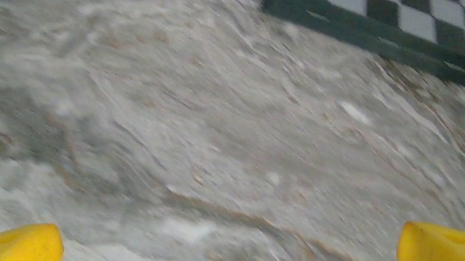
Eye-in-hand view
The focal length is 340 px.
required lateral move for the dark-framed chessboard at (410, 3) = right
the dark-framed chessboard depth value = 36.2 centimeters
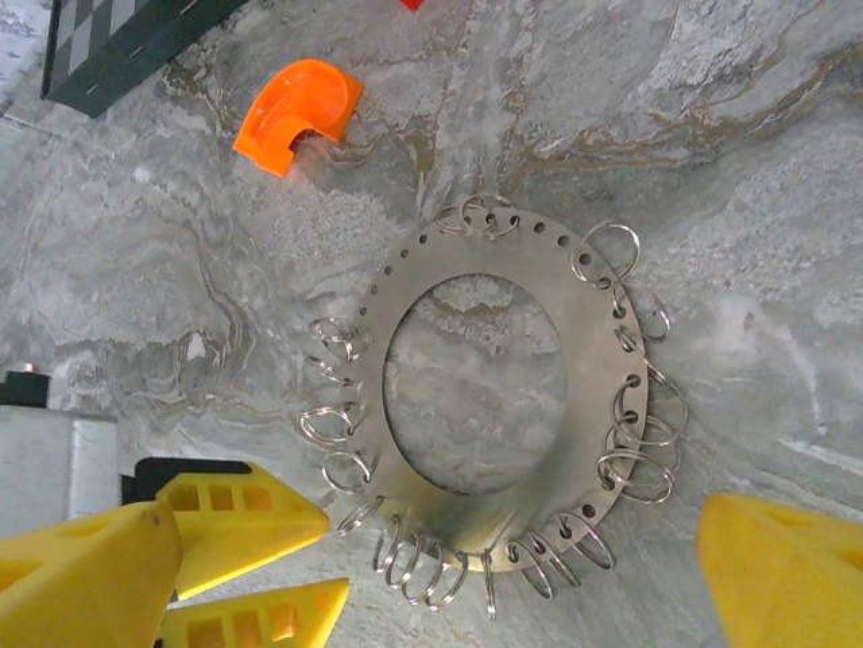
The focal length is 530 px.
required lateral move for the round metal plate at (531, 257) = right
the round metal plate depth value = 19.6 centimeters
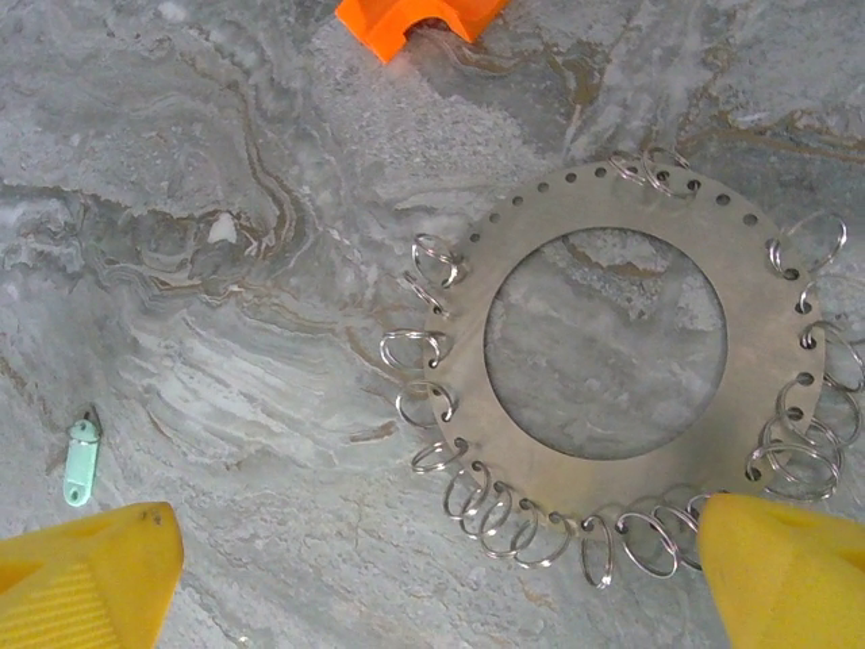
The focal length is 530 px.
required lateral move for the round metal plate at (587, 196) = right
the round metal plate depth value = 20.4 centimeters
